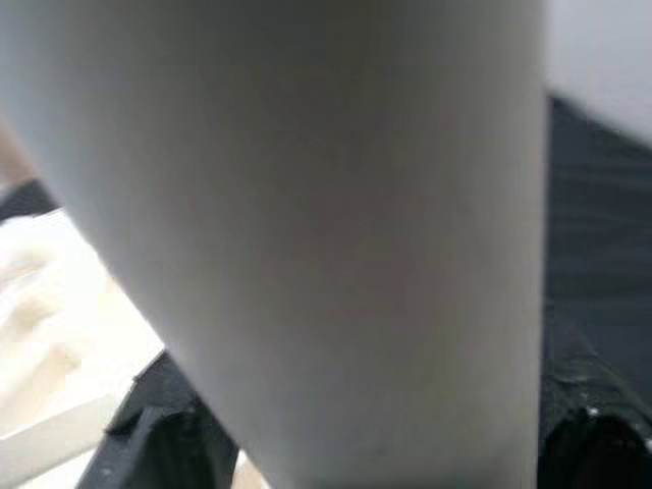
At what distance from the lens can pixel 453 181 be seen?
41 mm

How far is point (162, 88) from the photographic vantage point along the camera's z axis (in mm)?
35

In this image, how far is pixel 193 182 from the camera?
3.9cm

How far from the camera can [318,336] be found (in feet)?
0.16

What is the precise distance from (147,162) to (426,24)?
28 mm

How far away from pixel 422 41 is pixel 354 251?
0.02 m

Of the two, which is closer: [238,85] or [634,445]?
[238,85]

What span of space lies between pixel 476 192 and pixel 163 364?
2.30 inches

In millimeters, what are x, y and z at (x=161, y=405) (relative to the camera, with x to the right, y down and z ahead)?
(-25, 26, 62)

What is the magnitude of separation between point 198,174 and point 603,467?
69 mm

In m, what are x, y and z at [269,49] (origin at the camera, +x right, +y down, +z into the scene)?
(-0.005, -0.016, 0.034)

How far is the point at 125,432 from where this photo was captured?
0.06m

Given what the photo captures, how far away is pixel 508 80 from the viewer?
0.04m

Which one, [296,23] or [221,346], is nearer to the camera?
[296,23]

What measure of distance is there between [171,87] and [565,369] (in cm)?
6.6

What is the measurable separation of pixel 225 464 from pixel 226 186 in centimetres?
5.2

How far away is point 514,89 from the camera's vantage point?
4.1cm

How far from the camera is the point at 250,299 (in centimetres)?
4.7

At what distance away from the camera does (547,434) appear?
61 millimetres

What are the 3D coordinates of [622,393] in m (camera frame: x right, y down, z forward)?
(0.043, 0.023, 0.059)
